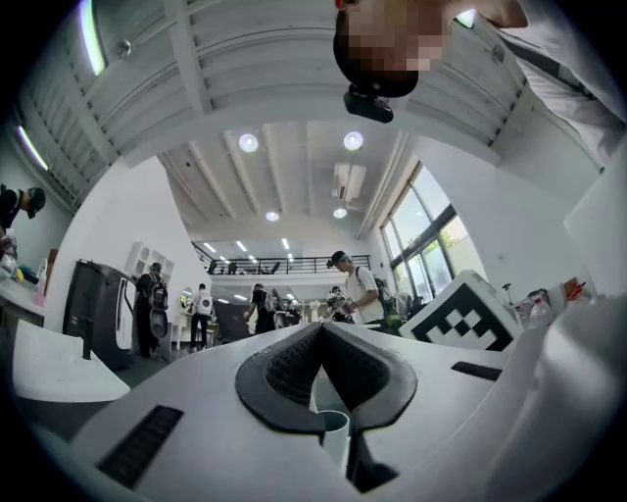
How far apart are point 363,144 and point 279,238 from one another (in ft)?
15.614

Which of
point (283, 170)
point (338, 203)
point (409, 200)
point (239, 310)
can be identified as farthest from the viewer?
point (338, 203)

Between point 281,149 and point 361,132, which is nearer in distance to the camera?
point 361,132

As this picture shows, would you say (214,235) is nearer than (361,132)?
No

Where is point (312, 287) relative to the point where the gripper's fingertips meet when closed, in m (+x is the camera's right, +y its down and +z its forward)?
(-0.156, 1.435, 5.614)

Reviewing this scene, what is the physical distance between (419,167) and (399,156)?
0.657 meters

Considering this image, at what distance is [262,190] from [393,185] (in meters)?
4.844

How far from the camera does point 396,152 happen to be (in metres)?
3.287

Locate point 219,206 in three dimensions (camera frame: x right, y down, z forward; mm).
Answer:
(-4283, -1959, 5802)

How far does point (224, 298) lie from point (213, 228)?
342.9 centimetres

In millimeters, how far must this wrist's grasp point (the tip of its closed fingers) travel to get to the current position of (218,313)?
1466

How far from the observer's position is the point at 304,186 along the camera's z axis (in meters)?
5.417

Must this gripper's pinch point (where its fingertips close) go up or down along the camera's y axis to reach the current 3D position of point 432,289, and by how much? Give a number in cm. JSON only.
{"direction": "down", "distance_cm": 98.3}

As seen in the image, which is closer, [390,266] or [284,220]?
[390,266]

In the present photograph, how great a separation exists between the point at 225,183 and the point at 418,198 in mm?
6673

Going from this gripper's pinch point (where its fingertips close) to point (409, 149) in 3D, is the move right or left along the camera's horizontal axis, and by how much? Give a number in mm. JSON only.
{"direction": "right", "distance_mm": 2520}

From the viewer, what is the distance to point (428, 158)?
102.38 inches

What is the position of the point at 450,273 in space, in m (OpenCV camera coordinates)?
(3.038, 0.520, 2.648)

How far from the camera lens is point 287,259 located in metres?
6.194

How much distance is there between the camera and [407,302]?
3476 millimetres

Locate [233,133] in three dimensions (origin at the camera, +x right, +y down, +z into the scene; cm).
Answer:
(-250.1, -355.0, 347.3)

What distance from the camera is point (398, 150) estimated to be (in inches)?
127.16

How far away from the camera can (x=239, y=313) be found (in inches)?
58.96

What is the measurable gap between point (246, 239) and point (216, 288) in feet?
8.469

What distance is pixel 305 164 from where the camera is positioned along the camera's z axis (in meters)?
4.594

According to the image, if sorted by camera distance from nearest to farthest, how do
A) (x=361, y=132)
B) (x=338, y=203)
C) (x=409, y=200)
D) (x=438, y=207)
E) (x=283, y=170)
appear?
(x=438, y=207) → (x=361, y=132) → (x=409, y=200) → (x=283, y=170) → (x=338, y=203)

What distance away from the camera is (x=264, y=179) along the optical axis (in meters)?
5.101
